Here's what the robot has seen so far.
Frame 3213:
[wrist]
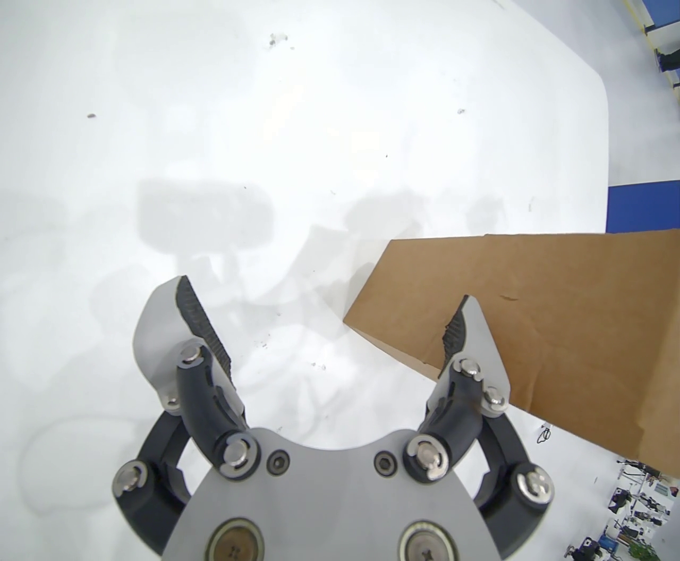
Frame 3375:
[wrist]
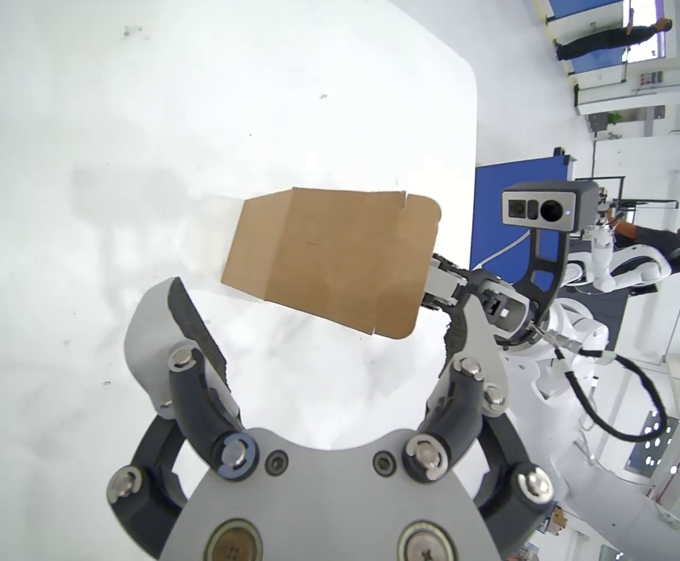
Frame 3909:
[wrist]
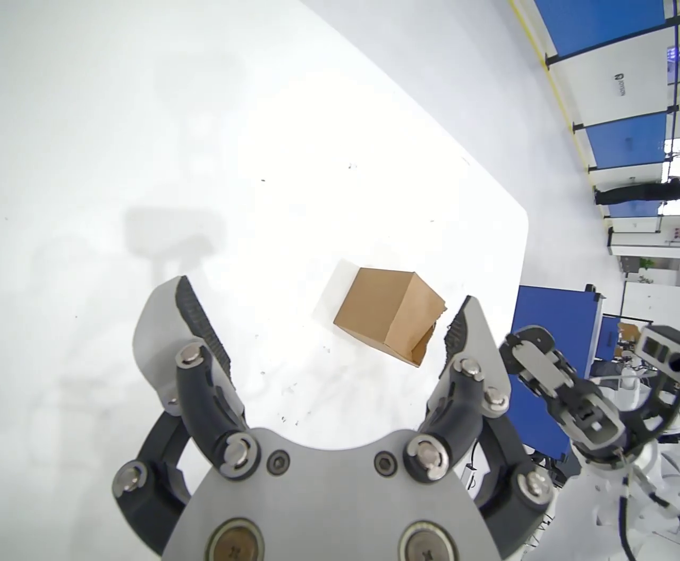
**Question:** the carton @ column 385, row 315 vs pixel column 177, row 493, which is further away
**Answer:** The carton @ column 385, row 315 lies farther out.

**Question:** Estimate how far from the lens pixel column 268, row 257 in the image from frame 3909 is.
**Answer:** I'd estimate 0.245 metres.

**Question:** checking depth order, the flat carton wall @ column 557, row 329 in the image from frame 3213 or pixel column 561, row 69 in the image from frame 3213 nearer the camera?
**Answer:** Closer: the flat carton wall @ column 557, row 329 in the image from frame 3213

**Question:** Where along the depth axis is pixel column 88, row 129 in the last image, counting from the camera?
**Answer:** Depth: 0.154 metres.

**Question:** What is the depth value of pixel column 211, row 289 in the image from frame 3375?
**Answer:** Approximately 0.222 metres.

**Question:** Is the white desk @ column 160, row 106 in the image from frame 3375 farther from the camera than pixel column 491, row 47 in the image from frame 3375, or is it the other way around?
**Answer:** The farther one is pixel column 491, row 47 in the image from frame 3375.

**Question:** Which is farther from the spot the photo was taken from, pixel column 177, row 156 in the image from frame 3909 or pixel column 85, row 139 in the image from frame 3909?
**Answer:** I think pixel column 177, row 156 in the image from frame 3909.

